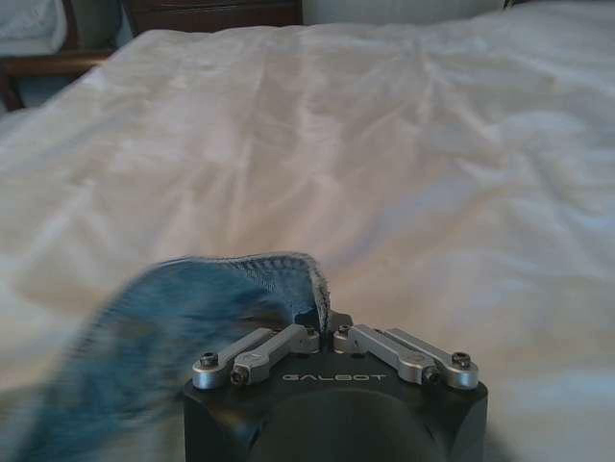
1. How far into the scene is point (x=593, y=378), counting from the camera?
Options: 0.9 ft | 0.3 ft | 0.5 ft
0.9 ft
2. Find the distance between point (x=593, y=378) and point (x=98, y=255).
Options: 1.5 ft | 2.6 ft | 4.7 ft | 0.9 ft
1.5 ft
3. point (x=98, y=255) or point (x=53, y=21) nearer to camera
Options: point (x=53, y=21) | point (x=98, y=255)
point (x=98, y=255)
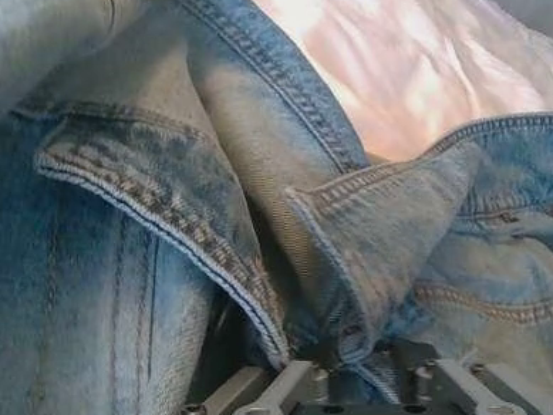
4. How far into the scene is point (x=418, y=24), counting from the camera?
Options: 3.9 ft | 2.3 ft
2.3 ft
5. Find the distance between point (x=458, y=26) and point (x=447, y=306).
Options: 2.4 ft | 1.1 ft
2.4 ft
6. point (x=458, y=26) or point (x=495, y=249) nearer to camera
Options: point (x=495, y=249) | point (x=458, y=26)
point (x=495, y=249)
